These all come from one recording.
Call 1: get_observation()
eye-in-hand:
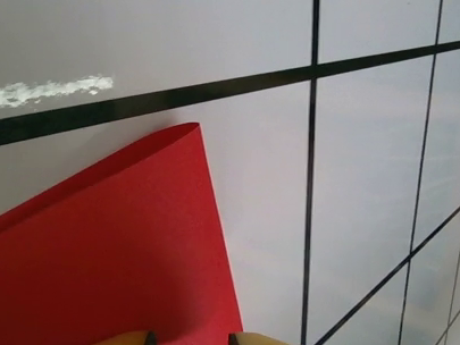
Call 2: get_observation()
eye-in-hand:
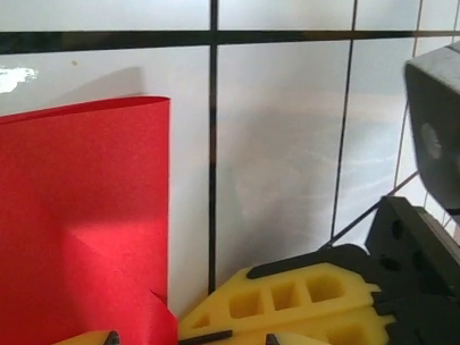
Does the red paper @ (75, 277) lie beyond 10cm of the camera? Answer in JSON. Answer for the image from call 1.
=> {"value": false}
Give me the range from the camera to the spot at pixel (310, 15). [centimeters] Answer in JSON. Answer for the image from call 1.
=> {"value_cm": 12.4}
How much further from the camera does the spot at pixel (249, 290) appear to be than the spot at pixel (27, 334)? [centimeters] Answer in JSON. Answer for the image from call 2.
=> {"value_cm": 5.1}
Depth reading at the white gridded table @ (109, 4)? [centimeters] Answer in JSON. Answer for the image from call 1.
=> {"value_cm": 7.6}
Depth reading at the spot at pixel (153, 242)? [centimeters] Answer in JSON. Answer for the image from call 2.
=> {"value_cm": 11.6}
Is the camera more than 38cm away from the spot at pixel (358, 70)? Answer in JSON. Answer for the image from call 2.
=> {"value": false}
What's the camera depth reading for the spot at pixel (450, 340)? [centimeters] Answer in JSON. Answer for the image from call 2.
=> {"value_cm": 11.3}
